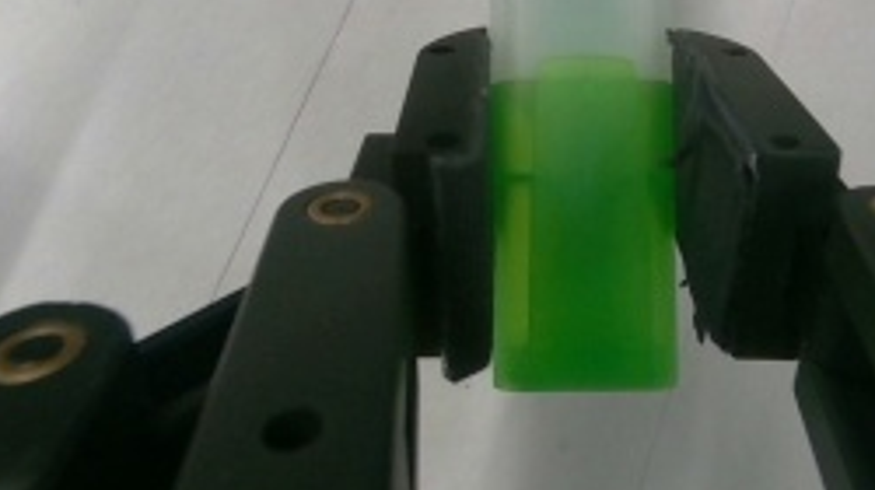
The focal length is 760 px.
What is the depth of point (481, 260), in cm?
8.1
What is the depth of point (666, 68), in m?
0.09
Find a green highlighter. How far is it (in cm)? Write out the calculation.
Position in the image: (582, 89)
Edge pixels: (495, 70), (666, 70)
Size in pixels = 666 - 495 = 171 px
True size ≈ 2.1 cm
Depth = focal length * true size / size in pixels = 760 * 2.1 / 171 = 9.3 cm
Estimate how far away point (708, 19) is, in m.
0.16
